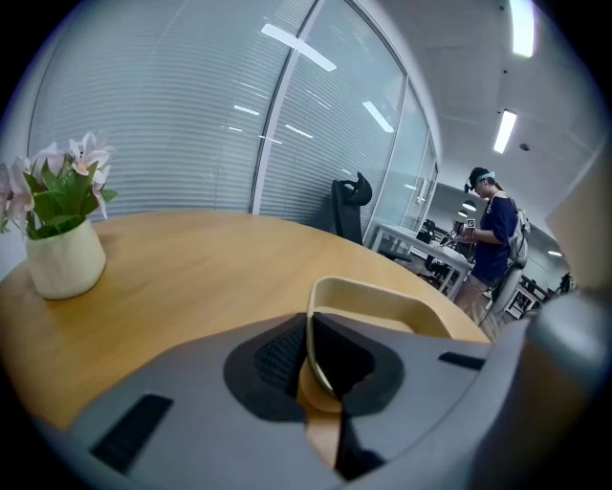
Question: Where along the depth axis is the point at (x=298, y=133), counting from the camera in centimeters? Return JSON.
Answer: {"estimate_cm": 58.2}

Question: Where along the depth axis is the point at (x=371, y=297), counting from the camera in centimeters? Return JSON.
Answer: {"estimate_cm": 15.1}

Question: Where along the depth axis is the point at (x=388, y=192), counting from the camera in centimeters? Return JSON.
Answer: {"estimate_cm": 133.8}

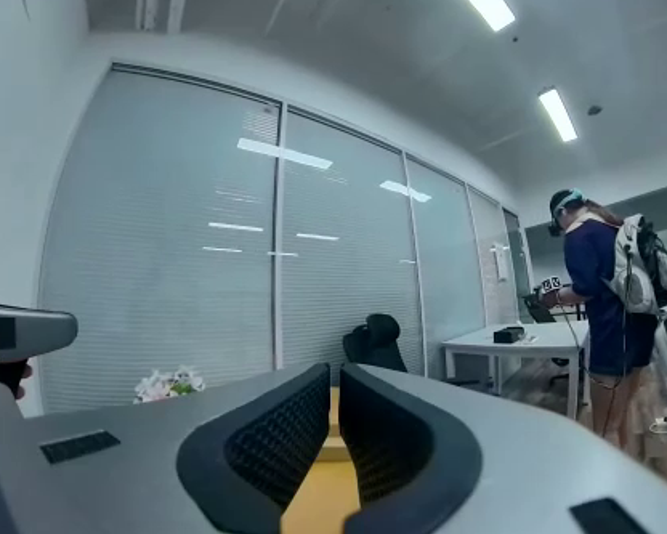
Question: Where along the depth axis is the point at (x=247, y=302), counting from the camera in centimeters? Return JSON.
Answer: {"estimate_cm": 112.2}

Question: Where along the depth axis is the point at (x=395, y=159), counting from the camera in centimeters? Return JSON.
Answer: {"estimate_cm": 184.1}

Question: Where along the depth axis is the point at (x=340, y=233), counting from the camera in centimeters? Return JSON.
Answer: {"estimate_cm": 145.2}

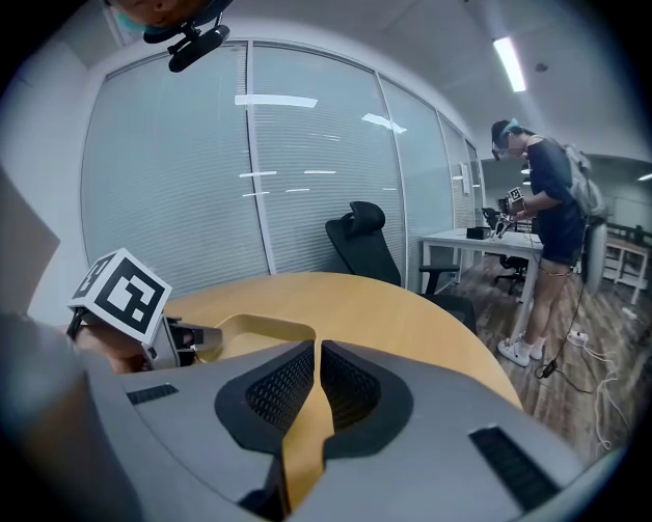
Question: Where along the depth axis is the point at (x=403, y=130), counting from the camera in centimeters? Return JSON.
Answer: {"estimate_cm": 109.8}

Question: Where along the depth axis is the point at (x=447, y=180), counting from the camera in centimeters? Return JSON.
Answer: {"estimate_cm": 153.0}

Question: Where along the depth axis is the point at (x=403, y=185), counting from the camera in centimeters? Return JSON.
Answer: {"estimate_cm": 116.2}

